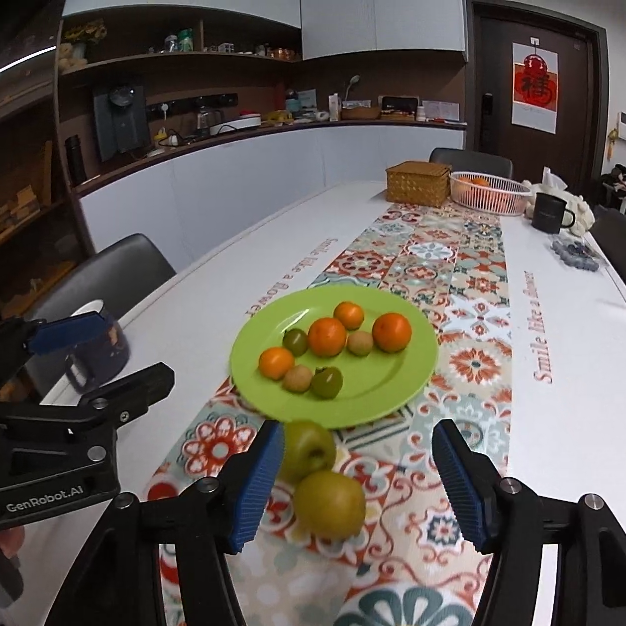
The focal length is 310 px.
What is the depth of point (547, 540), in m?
0.062
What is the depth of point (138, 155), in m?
0.945
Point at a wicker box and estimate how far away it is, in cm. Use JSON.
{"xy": [416, 182], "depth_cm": 74.6}
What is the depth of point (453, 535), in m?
0.189
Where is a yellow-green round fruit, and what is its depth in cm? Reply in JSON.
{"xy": [327, 501], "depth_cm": 17.3}
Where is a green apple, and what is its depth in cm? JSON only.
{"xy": [310, 450], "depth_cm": 20.8}
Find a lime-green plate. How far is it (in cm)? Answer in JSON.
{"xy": [379, 382], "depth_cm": 29.9}
